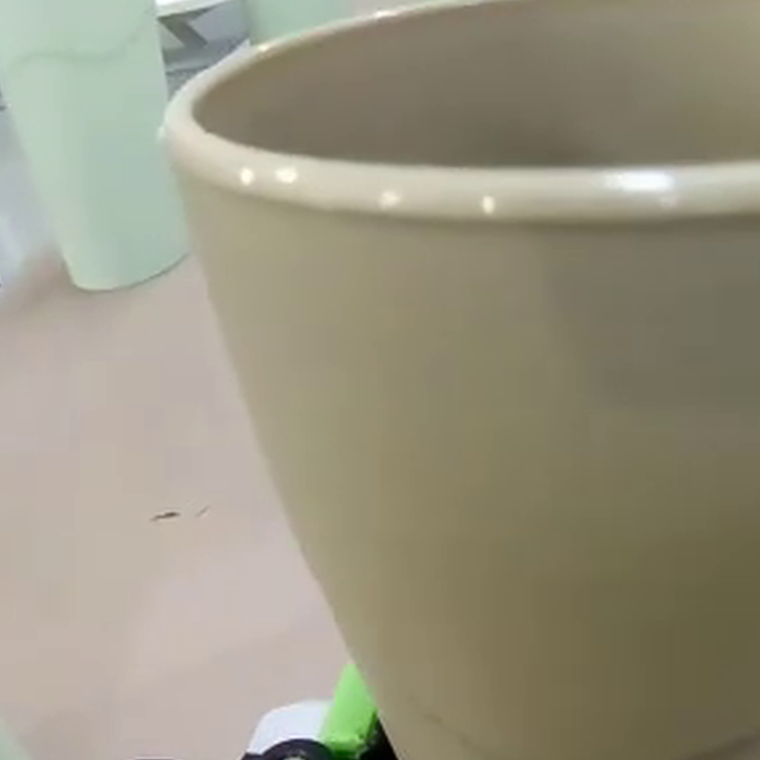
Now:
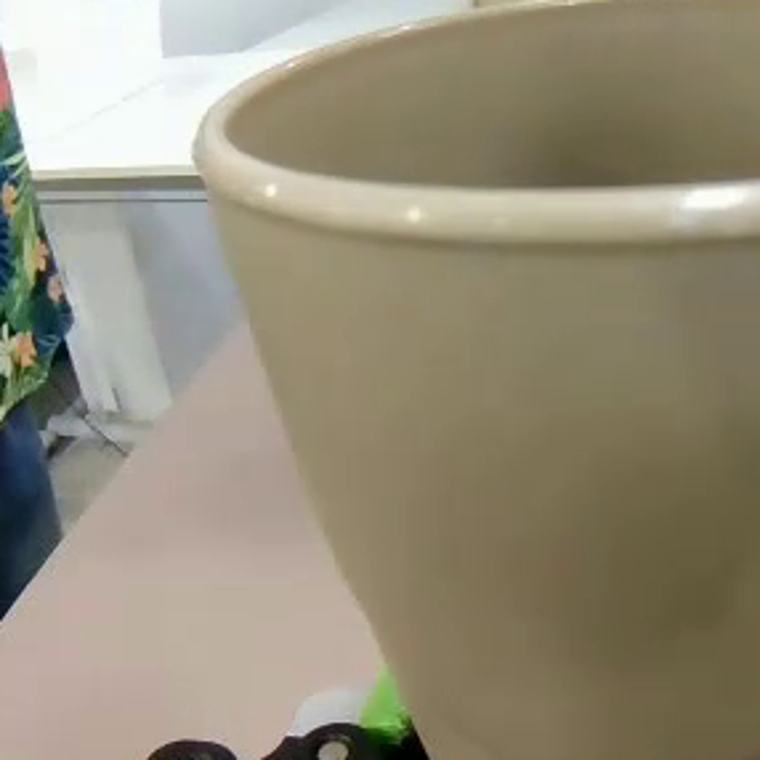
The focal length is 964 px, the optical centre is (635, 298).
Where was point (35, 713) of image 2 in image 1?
[26, 348]
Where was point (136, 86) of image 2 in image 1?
out of view
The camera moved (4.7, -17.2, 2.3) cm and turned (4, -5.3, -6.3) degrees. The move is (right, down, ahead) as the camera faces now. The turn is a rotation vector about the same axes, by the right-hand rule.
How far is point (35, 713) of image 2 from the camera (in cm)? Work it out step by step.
Same point in image 1: (26, 348)
Lens distortion: too large to triangulate
Estimated depth ≈ 35.7 cm
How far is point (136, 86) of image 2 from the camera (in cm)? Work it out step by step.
Same point in image 1: out of view, so can't triangulate
Estimated depth ≈ 141.5 cm
